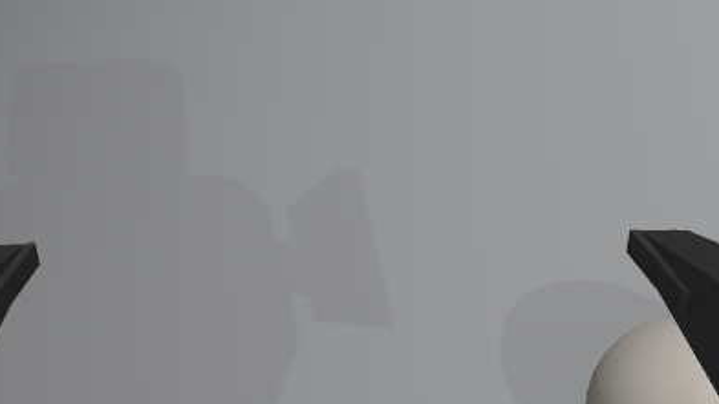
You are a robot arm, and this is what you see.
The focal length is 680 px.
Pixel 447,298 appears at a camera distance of 26.1 centimetres.
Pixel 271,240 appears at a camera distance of 30.6 centimetres.
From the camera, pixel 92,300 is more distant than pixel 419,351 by 7.6 centimetres.
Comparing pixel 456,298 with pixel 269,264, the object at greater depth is pixel 269,264.
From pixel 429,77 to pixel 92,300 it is 19.8 centimetres.
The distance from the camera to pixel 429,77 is 31.3 centimetres.
